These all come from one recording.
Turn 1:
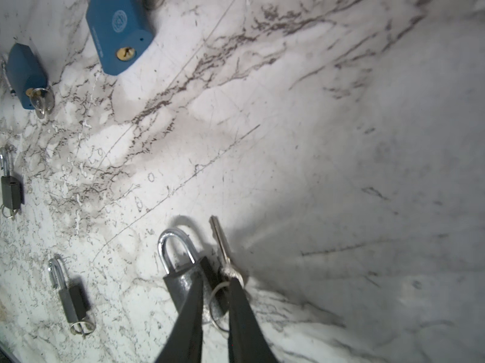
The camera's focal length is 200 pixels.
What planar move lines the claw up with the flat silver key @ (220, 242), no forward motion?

right 0.3 cm / up 0.9 cm

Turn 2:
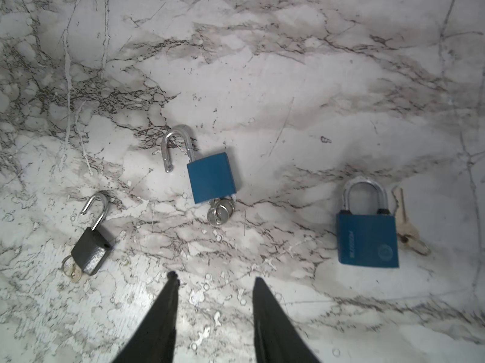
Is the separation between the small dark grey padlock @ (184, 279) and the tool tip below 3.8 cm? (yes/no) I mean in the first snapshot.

yes

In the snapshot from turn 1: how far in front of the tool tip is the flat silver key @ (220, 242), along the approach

1.9 cm

